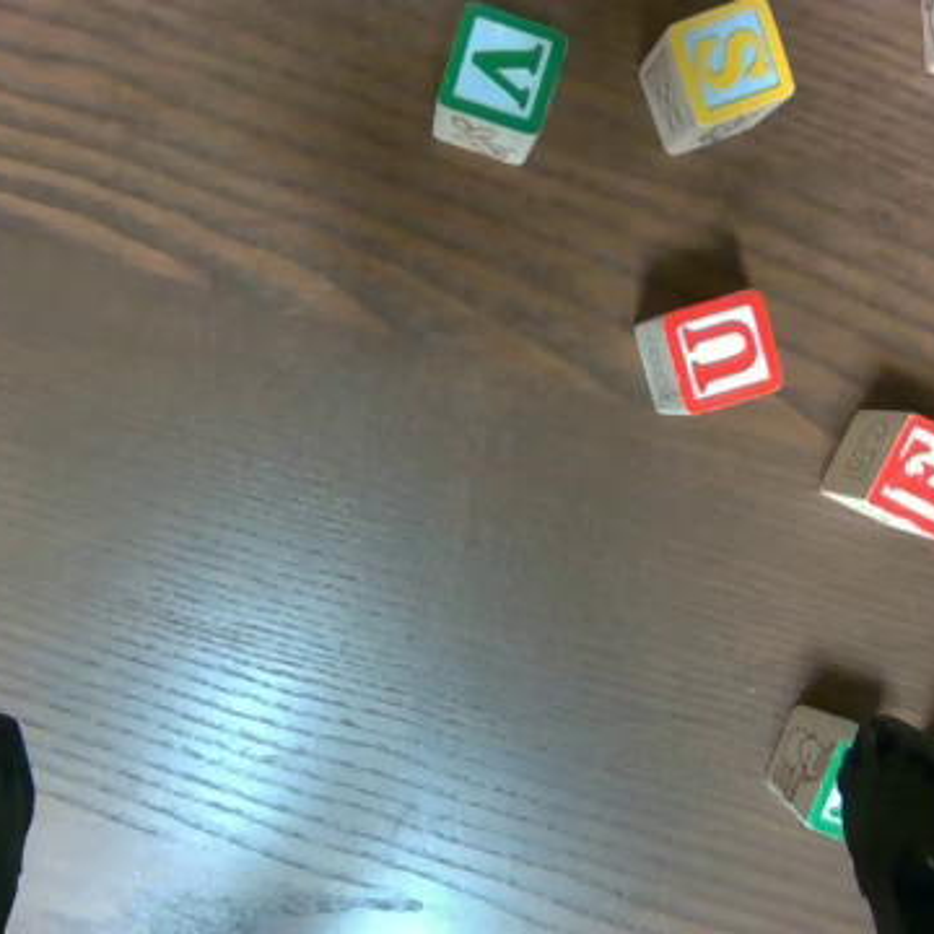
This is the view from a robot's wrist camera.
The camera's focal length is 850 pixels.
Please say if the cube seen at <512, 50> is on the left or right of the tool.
Right
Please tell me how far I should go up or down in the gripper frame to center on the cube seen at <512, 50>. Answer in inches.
2.9in up
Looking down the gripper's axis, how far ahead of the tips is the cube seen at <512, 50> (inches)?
7.4in
